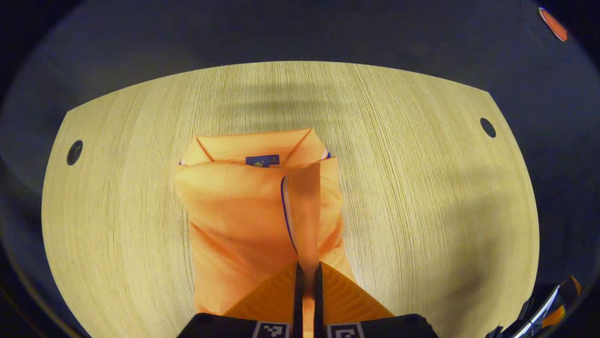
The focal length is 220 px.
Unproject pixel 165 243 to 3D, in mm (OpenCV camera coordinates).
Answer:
(-166, 100, 205)

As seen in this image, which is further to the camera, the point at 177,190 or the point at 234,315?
the point at 177,190

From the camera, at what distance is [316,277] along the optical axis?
0.121 meters

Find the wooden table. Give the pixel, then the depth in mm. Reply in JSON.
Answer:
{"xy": [428, 201], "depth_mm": 239}

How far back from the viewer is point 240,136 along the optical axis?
257mm

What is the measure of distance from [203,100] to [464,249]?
1.553 feet

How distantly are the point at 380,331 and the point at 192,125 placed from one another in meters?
0.328

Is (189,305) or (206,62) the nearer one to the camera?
(189,305)

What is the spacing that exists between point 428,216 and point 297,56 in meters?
0.346

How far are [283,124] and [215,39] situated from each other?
7.60 inches

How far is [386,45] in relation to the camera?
0.276 meters

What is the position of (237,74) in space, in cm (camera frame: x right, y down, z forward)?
(-10.8, -18.5, 31.7)

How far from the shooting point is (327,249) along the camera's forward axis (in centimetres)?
20.8

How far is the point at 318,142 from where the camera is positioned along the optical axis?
0.258 meters

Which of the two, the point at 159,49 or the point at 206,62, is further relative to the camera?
the point at 206,62

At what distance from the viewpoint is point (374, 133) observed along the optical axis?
0.908 feet

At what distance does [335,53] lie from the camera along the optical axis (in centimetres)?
30.6

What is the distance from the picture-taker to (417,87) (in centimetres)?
32.0
